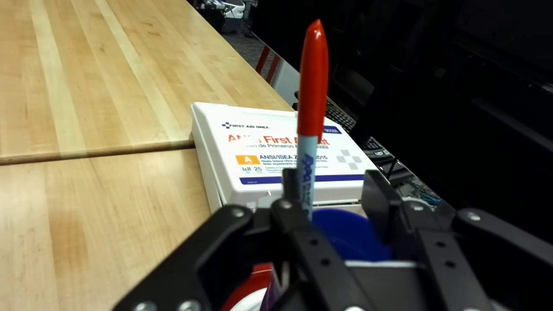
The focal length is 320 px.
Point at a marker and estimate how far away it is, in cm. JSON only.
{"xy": [313, 99], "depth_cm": 14.8}
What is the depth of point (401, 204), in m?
0.131
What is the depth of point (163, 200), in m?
0.365
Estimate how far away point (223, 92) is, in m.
0.613
